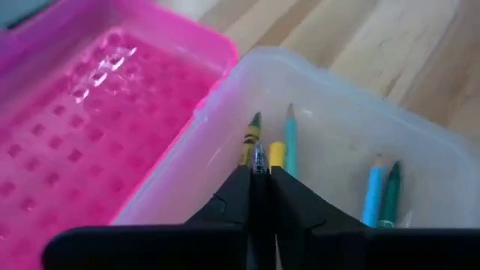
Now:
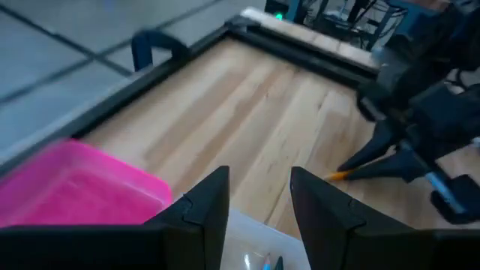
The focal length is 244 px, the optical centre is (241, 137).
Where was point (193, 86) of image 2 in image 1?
out of view
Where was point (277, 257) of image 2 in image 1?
[393, 162]
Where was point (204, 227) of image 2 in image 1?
on the gripper
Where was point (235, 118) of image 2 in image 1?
out of view
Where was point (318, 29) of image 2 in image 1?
out of view
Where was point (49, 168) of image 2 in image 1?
[87, 24]
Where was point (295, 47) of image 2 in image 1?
out of view
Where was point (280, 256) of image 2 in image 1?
[399, 161]
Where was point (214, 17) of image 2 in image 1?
out of view
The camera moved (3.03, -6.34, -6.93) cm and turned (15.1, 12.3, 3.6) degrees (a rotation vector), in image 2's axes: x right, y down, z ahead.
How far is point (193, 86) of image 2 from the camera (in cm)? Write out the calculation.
Match in image 1: out of view, so can't triangulate
Estimated depth ~ 38.7 cm
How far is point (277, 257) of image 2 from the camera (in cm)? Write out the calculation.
Match in image 1: (393, 162)
Lens distortion: small
Without the rotation = (393, 162) rotated by (-15.1, -12.3, -3.6) degrees = (337, 216)
Parallax in x = 337 - 277 = 60 px
Pixels from centre = 337 - 241 = 96 px
Depth = (focal length * move right - pixels from centre * move ahead) / parallax = (244 * 3.03 - 96 * (-6.93)) / 60 = (739.32 - (-665.28)) / 60 = 1404.6 / 60 = 23.4 cm
